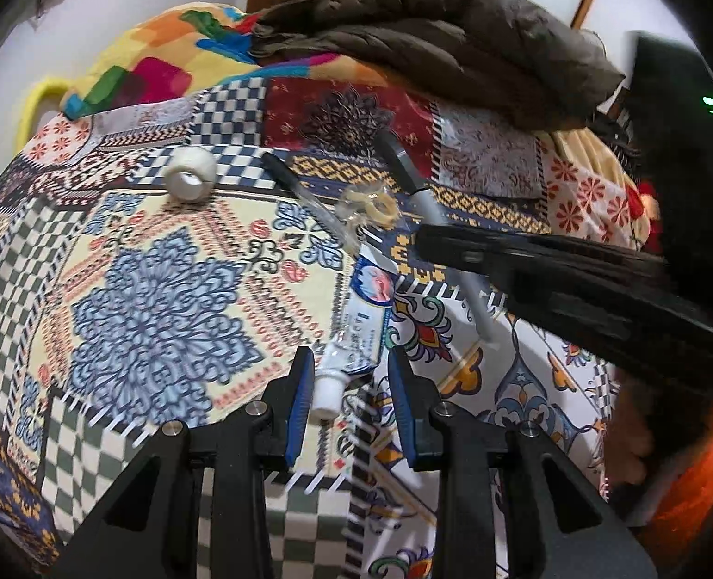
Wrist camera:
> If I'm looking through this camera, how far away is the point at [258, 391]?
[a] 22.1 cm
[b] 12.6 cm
[b]
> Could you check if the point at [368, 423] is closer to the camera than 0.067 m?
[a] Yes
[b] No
[b]
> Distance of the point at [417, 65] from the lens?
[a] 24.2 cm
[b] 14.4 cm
[a]
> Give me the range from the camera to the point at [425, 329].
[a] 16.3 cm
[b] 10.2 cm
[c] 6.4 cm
[a]
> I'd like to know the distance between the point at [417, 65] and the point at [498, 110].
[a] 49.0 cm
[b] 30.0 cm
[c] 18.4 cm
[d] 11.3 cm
[d]
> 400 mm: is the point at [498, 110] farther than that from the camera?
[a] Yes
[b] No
[b]
